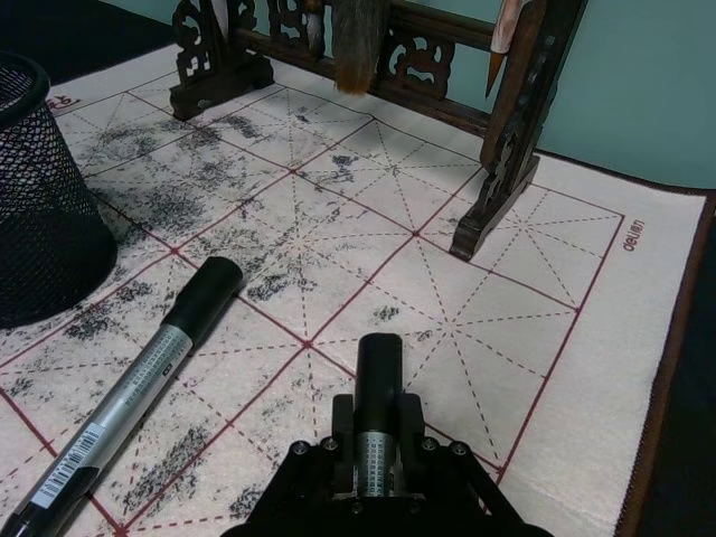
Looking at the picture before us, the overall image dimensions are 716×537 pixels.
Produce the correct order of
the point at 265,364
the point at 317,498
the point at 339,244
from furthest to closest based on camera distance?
the point at 339,244, the point at 265,364, the point at 317,498

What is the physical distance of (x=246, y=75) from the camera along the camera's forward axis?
0.376m

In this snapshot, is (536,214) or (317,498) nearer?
(317,498)

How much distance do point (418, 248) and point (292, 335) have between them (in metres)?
0.092

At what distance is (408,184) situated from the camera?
30.3cm

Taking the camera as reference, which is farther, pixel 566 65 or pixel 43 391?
pixel 566 65

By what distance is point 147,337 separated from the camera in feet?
0.692

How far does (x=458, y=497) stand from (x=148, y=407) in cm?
13.4

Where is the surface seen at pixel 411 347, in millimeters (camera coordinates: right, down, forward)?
(25, 38, 212)

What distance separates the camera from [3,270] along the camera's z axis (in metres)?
0.190

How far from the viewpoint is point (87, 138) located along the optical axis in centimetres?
32.8

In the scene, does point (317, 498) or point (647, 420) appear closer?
point (317, 498)

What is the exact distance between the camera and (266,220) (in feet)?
0.889

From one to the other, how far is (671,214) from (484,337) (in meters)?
0.171

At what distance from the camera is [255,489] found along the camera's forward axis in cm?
16.7

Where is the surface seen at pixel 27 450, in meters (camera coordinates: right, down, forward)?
(-0.131, 0.071, 0.172)

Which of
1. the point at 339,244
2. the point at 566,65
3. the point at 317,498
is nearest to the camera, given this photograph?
the point at 317,498

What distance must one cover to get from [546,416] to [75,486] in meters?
0.185

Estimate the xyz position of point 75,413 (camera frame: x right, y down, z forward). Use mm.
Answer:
(-119, 61, 183)

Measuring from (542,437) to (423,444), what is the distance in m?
0.070

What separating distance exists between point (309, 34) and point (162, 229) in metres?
0.157

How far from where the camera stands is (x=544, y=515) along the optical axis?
163 mm

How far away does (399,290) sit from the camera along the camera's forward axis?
0.236 m
